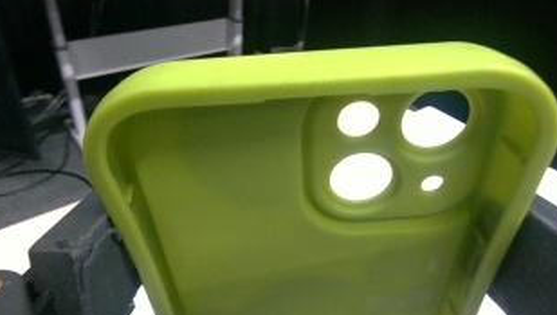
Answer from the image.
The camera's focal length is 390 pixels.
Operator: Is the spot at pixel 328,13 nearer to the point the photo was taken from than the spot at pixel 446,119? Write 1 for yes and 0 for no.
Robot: 0
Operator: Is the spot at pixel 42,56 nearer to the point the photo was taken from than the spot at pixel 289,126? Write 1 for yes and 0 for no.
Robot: 0
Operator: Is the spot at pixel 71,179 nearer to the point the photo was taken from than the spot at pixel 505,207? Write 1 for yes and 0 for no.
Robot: 0
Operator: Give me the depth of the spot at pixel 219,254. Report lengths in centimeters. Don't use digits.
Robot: eight centimetres
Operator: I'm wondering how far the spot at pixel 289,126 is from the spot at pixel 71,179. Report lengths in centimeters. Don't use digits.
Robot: one hundred fifty-seven centimetres
